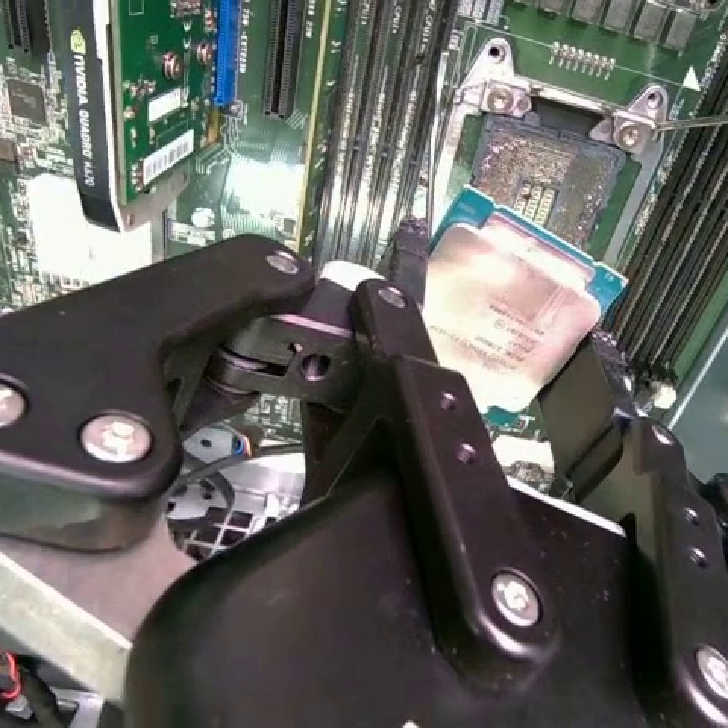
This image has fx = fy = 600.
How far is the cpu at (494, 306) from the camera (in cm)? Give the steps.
Physical size ≈ 4.2 cm
Edge pixels: (426, 264), (571, 353)
Size in pixels = √((571 - 426)² + (353 - 264)²) = 170 px
Distance = focal length × physical size / size in pixels = 600 × 4.2 / 170 = 14.8 cm
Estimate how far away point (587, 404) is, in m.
0.137
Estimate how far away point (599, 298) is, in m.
0.143
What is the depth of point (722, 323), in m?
0.248
